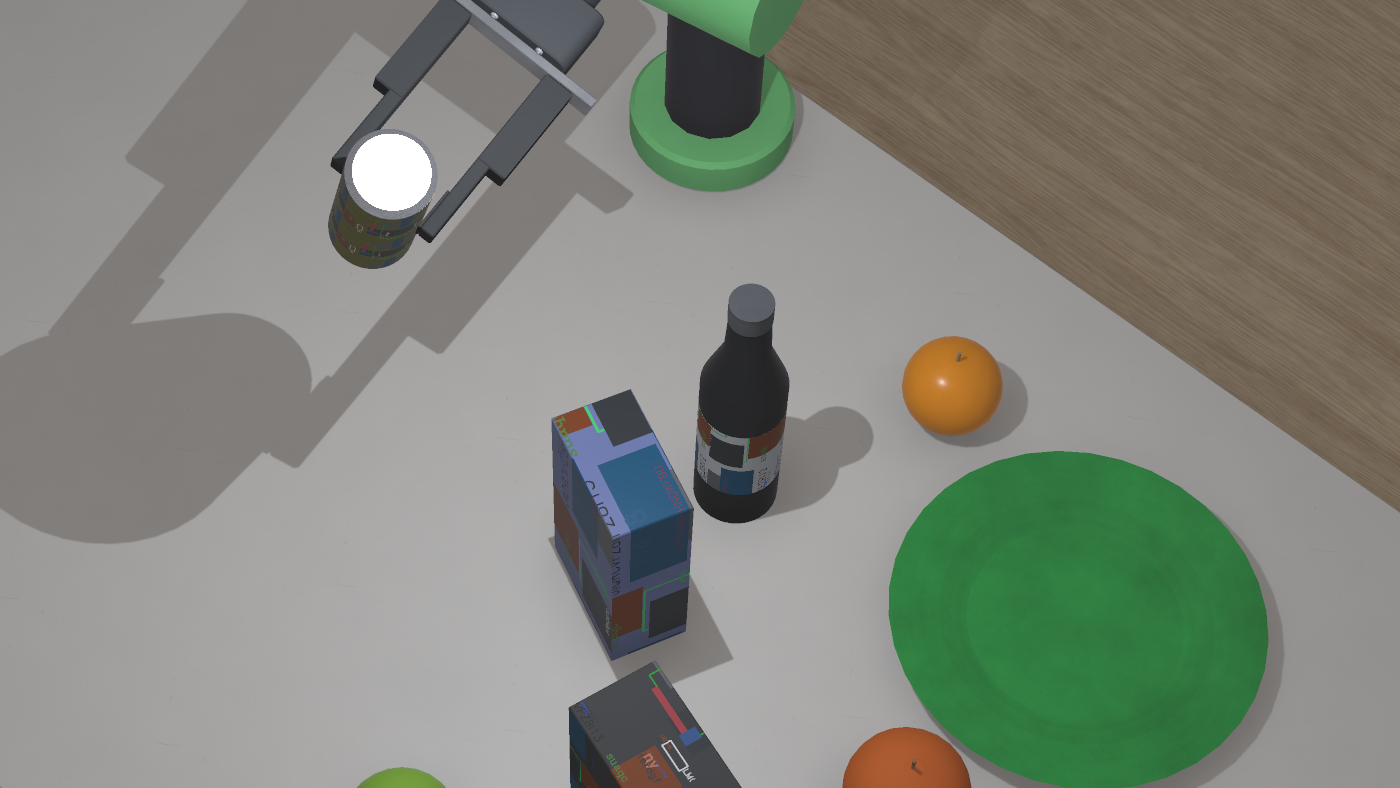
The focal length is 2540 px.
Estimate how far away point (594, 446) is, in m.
1.624
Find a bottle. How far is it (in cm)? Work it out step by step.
Location: (741, 413)
Edge pixels: (698, 400), (786, 406)
Span in the image = √((786 − 698)² + (406 − 400)²) = 88 px
Actual span ≈ 5.8 cm
Depth = focal length × actual span ÷ span in the image = 2540 × 5.8 ÷ 88 = 167.4 cm
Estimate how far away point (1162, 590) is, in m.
1.772
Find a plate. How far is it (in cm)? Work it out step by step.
Location: (1078, 620)
Edge pixels: (889, 619), (1266, 619)
Span in the image = 1266 − 889 = 377 px
Actual span ≈ 26.1 cm
Depth = focal length × actual span ÷ span in the image = 2540 × 26.1 ÷ 377 = 175.8 cm
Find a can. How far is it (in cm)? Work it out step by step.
Location: (382, 198)
Edge pixels: (339, 184), (424, 213)
Span in the image = √((424 − 339)² + (213 − 184)²) = 90 px
Actual span ≈ 5.0 cm
Depth = focal length × actual span ÷ span in the image = 2540 × 5.0 ÷ 90 = 141.1 cm
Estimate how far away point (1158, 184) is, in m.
2.895
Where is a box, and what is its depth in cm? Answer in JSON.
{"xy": [621, 523], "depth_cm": 159.4}
